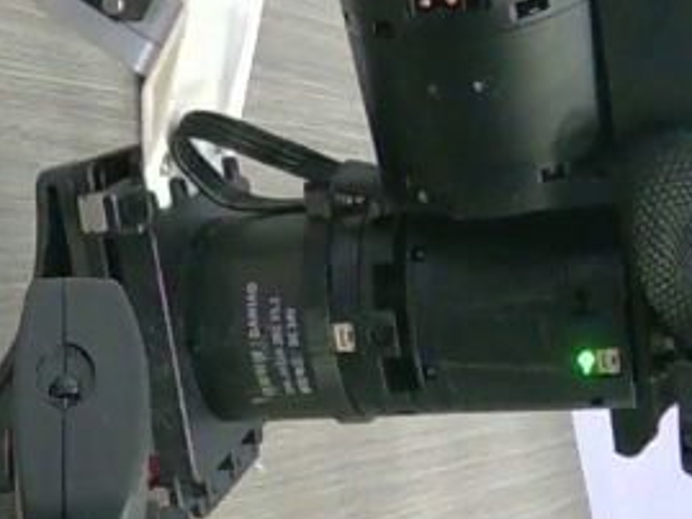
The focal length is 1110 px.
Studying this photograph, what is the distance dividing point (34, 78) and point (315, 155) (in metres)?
0.177

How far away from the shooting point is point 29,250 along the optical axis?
402 mm

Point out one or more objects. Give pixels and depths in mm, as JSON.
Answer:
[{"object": "remote", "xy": [81, 414], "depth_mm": 105}]

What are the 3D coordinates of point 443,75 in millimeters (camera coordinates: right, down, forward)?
(17, -35, 230)

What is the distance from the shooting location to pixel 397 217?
27.1cm

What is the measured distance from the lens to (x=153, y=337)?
0.276m

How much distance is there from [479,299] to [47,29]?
25.6cm

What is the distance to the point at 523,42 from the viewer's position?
0.740 feet

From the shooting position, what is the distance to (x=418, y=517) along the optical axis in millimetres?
600

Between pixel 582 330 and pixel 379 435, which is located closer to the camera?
pixel 582 330

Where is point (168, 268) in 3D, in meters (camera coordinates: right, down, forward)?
(-0.044, 0.002, 0.276)

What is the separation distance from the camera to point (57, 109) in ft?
1.428

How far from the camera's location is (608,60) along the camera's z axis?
23.3cm

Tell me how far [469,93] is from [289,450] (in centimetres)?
30.9

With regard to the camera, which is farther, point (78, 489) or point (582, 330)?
point (582, 330)

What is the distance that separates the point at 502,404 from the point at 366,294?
0.041m

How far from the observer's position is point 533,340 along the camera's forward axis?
0.854ft
